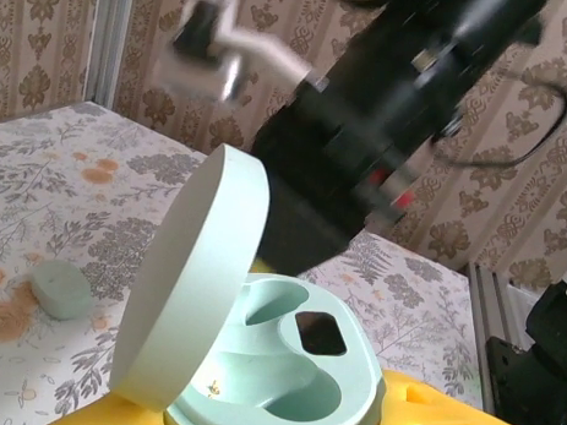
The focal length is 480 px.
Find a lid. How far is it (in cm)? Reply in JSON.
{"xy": [201, 252], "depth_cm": 6.4}
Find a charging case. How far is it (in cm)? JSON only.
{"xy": [259, 365], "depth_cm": 8.1}
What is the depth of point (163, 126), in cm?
89.2
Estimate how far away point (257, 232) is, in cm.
6.8
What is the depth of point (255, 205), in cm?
7.0
